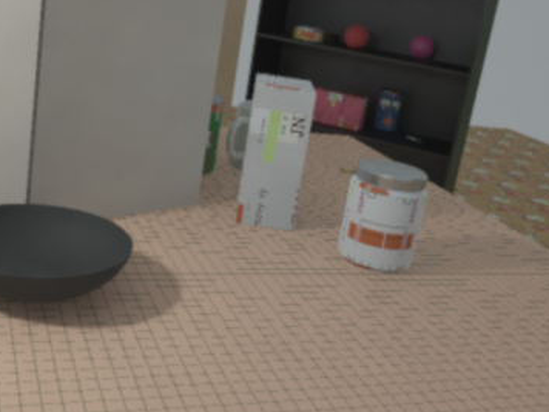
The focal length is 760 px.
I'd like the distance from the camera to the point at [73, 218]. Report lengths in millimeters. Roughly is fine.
736 mm

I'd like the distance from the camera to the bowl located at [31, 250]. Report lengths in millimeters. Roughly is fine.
716 mm

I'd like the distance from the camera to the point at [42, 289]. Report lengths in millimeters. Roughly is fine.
591 mm

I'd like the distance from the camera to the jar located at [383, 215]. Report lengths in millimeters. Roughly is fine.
813 mm

